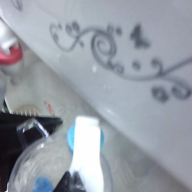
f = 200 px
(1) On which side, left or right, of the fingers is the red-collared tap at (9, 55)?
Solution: Left
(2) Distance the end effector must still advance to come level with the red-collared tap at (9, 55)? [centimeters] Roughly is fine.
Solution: Roughly 10 cm
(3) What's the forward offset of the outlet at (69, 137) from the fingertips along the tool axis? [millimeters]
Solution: Roughly 33 mm
